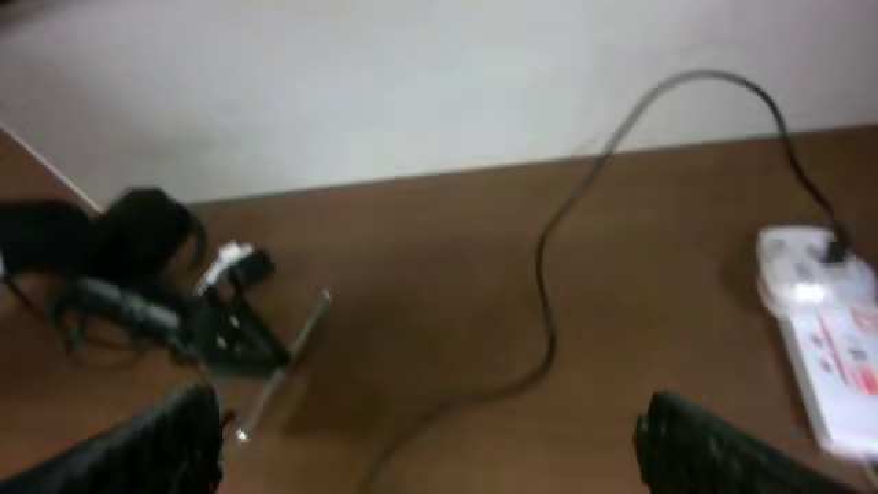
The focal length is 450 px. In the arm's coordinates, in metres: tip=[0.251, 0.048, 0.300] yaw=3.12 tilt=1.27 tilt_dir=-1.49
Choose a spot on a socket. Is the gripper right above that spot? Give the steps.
Socket: pixel (823, 330)
Going straight down, the gripper lands: below the picture
Offset right in the picture ≈ 0.237 m
Offset up in the picture ≈ 0.170 m
Picture right, in the arm's axes = (cos(yaw), sin(yaw)) = (cos(3.12), sin(3.12)) = (-1.000, 0.022)
Picture up, in the arm's axes = (-sin(yaw), cos(yaw)) = (-0.022, -1.000)
Move = offset right × picture right + offset up × picture up = 0.237 × (-1.000, 0.022) + 0.170 × (-0.022, -1.000) = (-0.241, -0.165) m
New position = tip + move = (0.251, 0.048) + (-0.241, -0.165) = (0.010, -0.117) m
Length of the move = √((-0.241)² + (-0.165)²) = 0.292 m
Lined up (within 0.02 m)? 0.292 ≥ 0.02, so no
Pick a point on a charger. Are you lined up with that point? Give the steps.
Charger: pixel (543, 287)
Going straight down, the gripper lands: below the picture
Offset right in the picture ≈ 0.032 m
Offset up in the picture ≈ 0.288 m
Picture right, in the arm's axes = (cos(yaw), sin(yaw)) = (cos(3.12), sin(3.12)) = (-1.000, 0.022)
Picture up, in the arm's axes = (-sin(yaw), cos(yaw)) = (-0.022, -1.000)
Move = offset right × picture right + offset up × picture up = 0.032 × (-1.000, 0.022) + 0.288 × (-0.022, -1.000) = (-0.038, -0.287) m
New position = tip + move = (0.251, 0.048) + (-0.038, -0.287) = (0.213, -0.239) m
Length of the move = √((-0.038)² + (-0.287)²) = 0.290 m
Lined up (within 0.02 m)? 0.290 ≥ 0.02, so no
